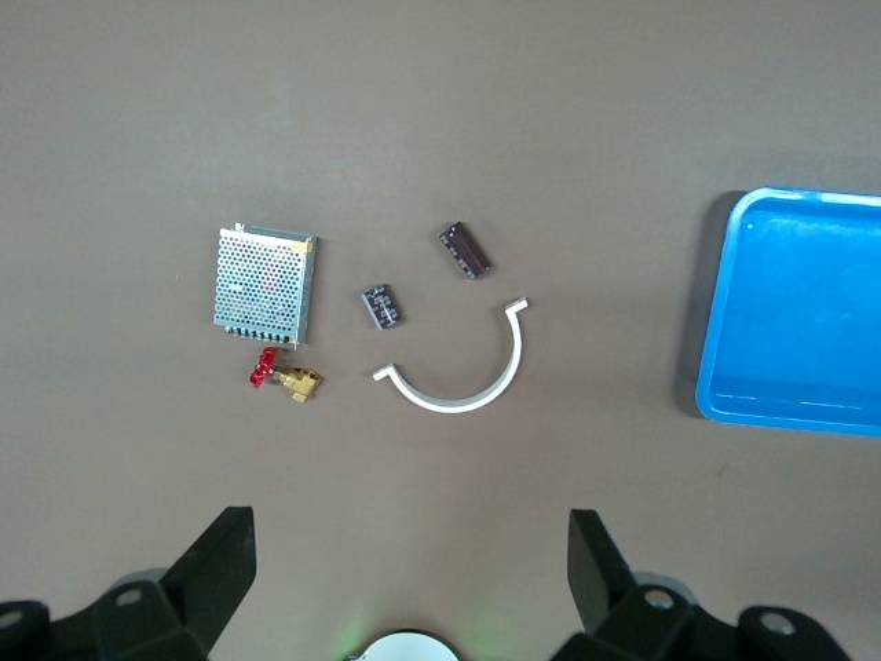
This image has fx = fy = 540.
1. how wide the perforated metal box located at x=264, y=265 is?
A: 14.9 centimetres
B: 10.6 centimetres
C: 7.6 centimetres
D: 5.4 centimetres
B
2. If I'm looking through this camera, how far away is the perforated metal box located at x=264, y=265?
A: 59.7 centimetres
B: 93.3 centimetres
A
